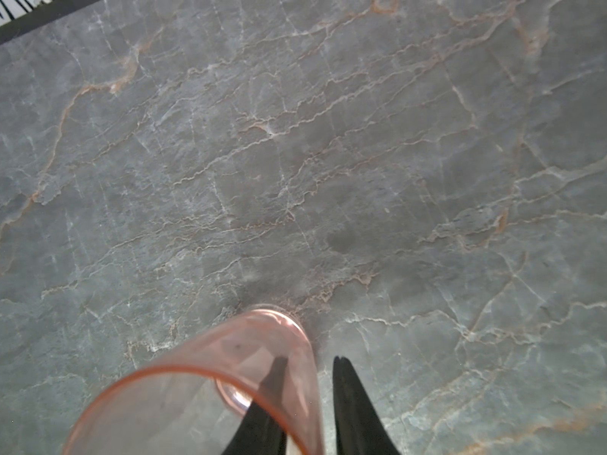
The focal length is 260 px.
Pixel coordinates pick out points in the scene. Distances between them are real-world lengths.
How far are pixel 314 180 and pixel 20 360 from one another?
24.5cm

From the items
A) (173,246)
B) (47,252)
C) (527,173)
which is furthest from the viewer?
(47,252)

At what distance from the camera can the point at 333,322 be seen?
138 mm

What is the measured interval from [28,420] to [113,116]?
0.211 meters

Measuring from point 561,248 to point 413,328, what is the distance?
2.95 inches

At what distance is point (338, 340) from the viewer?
137mm

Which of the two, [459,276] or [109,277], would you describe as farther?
[109,277]

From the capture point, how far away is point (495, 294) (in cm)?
12.0

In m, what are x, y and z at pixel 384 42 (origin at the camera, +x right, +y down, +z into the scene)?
(0.043, -0.092, 0.134)

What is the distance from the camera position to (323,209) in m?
0.140

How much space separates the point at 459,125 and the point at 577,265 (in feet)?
0.262

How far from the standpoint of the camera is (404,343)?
129mm

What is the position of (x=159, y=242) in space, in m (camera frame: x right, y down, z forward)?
(-0.091, 0.009, 0.165)

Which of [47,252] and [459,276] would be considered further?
[47,252]

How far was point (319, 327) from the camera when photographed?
14.0 centimetres

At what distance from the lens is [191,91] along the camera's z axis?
161 mm

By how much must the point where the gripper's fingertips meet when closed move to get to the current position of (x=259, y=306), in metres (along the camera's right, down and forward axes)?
(-0.027, -0.007, 0.053)

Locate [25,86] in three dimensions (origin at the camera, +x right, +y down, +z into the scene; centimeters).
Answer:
(-20.7, -9.9, 19.5)

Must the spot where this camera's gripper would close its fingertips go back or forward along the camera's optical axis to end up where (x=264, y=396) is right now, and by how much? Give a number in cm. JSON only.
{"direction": "back", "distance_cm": 2.0}

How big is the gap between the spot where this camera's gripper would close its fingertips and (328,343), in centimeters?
4.6

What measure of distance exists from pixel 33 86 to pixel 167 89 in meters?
0.116

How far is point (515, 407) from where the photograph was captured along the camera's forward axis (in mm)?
117

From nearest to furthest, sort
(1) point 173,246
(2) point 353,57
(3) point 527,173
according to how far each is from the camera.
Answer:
(3) point 527,173, (2) point 353,57, (1) point 173,246

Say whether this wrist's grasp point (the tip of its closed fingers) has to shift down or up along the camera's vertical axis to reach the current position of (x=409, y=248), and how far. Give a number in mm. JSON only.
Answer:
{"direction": "up", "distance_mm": 40}

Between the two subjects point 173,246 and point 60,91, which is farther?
point 60,91

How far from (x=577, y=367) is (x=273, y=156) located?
0.573 feet

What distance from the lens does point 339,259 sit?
0.453 ft
